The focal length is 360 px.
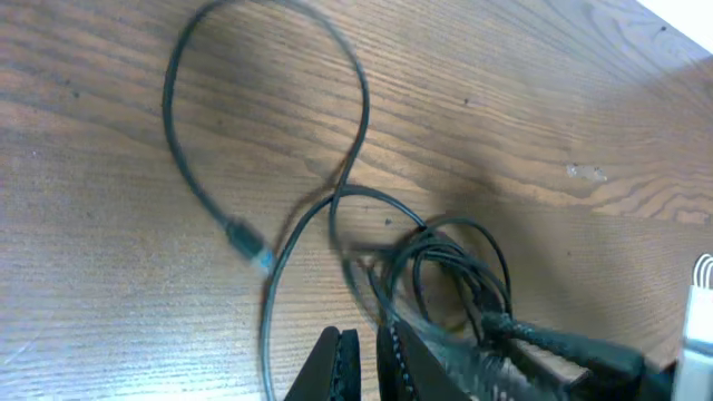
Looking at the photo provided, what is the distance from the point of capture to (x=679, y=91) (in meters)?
0.590

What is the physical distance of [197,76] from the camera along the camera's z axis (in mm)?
213

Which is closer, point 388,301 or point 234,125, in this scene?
point 234,125

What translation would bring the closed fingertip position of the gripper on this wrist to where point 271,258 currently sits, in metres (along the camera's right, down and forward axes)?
(-0.056, 0.001, 0.133)

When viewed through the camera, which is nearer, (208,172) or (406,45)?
(208,172)

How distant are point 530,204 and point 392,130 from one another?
0.590 feet

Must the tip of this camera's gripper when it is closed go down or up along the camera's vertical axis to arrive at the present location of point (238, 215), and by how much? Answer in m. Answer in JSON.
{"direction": "up", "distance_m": 0.027}

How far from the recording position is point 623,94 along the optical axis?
49.1cm

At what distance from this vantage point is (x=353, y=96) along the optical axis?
10.53 inches

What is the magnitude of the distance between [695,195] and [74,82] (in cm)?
81.9

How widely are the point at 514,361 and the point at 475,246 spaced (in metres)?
0.132

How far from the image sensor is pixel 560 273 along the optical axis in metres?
0.387

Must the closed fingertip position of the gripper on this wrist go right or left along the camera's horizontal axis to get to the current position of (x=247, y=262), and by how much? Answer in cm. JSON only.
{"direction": "left", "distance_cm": 6.8}

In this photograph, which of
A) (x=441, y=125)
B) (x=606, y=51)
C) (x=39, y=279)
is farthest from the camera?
(x=606, y=51)

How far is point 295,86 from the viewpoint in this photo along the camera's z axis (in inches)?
9.62

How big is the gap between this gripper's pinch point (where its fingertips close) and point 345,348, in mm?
11

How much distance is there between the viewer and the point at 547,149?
0.389m

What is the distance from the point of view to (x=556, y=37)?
41.4 cm

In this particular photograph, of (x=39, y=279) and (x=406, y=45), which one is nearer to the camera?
(x=39, y=279)

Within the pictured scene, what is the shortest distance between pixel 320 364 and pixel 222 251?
16.2 centimetres

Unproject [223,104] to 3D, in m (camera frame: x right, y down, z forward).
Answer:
(-0.084, -0.061, 0.219)

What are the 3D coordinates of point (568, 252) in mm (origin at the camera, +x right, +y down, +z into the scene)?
(229, 53, 397)

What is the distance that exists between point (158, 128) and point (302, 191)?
0.298 feet

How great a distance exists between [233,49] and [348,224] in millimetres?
136

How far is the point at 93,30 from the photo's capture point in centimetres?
18.8

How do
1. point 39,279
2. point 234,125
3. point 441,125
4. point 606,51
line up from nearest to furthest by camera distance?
1. point 39,279
2. point 234,125
3. point 441,125
4. point 606,51

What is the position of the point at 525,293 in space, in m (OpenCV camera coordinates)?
(0.161, 0.088, 0.354)
